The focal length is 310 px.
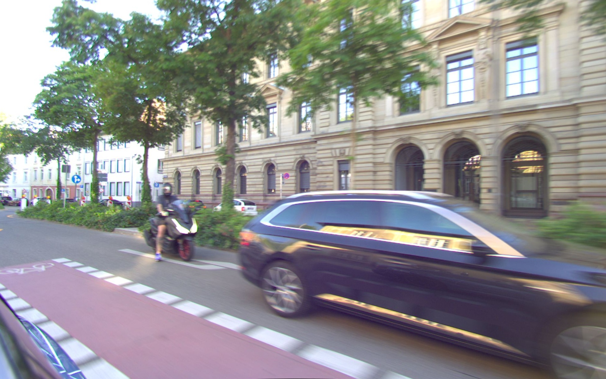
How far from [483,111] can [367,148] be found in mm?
6438

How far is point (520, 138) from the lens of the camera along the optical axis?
17.8 m

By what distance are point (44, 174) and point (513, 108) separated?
71.5m

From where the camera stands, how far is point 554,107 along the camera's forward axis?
14238 millimetres

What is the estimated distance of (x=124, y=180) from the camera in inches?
1832

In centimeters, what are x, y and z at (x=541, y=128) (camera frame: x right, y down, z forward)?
(1127, -270, 1460)

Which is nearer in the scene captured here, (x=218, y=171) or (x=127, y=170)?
(x=218, y=171)

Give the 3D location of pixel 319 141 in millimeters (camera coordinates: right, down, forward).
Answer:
(1470, -3159, 21932)

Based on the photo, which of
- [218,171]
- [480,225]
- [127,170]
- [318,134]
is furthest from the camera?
[127,170]

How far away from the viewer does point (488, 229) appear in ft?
8.60

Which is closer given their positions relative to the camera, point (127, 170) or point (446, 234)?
point (446, 234)

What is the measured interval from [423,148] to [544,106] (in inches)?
299

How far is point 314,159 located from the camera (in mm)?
23172

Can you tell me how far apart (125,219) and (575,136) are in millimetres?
19570

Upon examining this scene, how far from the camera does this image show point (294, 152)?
958 inches

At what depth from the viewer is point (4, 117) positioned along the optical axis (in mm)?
35377

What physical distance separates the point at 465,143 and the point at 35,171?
239 feet

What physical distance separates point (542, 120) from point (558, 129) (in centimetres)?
73

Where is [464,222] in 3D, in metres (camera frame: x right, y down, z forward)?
(1.46, 0.29, 2.77)

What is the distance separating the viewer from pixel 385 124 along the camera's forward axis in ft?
63.5

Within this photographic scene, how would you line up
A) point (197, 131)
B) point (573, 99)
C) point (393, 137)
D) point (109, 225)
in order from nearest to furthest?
point (109, 225)
point (573, 99)
point (393, 137)
point (197, 131)

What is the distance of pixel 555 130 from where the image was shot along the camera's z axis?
14.3 m

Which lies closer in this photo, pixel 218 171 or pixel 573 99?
pixel 573 99
